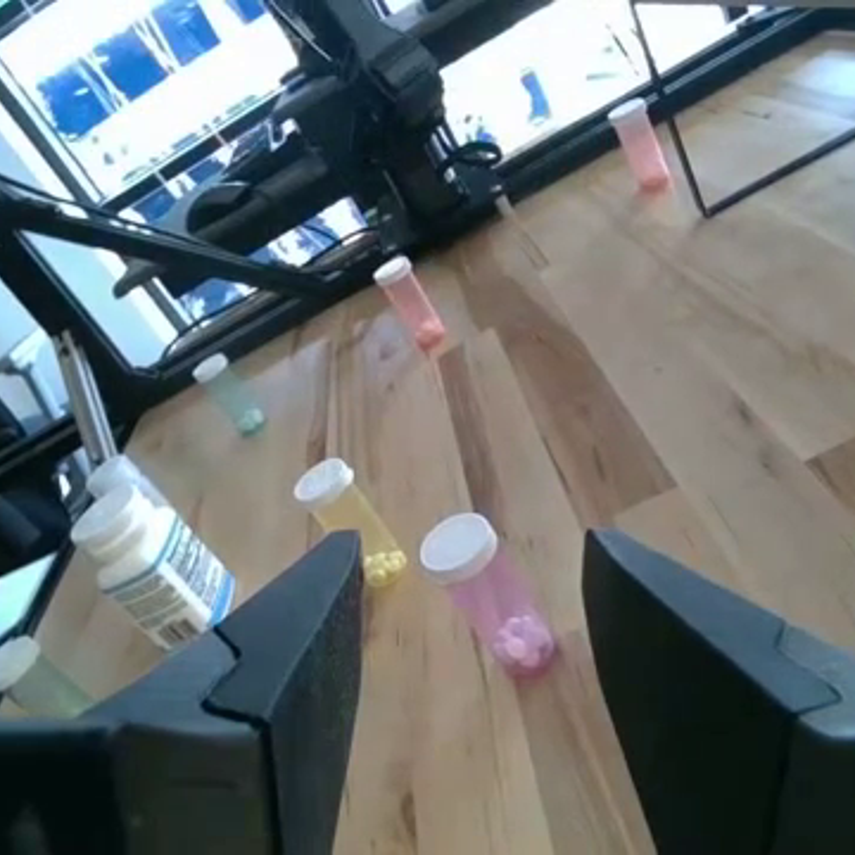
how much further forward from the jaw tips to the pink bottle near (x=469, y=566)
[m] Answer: 0.124 m
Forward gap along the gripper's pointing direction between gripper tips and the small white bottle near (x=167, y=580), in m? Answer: 0.227 m
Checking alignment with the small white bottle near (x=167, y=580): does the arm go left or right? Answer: left
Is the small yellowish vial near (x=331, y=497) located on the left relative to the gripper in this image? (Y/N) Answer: Y
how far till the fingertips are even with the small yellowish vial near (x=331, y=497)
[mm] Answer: 207 mm
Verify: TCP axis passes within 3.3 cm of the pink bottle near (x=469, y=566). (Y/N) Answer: N
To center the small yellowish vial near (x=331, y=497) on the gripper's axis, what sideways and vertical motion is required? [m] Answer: 0.046 m to the left, then 0.089 m down
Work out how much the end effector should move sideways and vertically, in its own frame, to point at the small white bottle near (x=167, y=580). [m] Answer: 0.130 m to the left, then 0.144 m down
